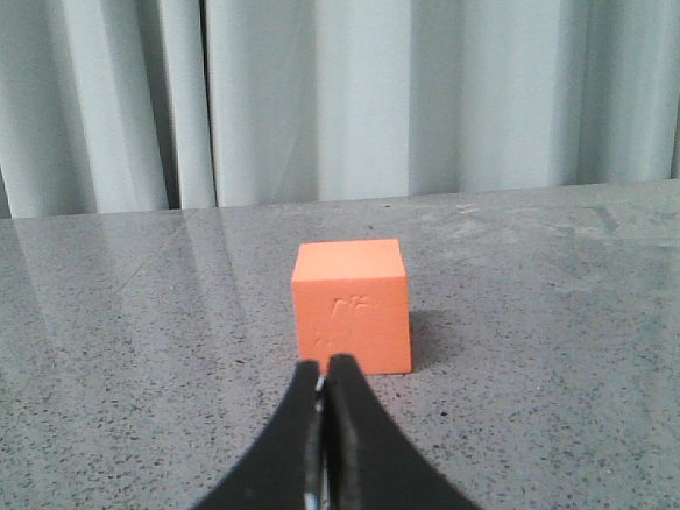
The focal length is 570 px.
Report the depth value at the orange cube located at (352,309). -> ~30.6 cm
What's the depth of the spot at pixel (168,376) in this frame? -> ~33.3 cm
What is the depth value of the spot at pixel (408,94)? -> ~62.7 cm
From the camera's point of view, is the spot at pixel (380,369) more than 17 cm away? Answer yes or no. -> yes
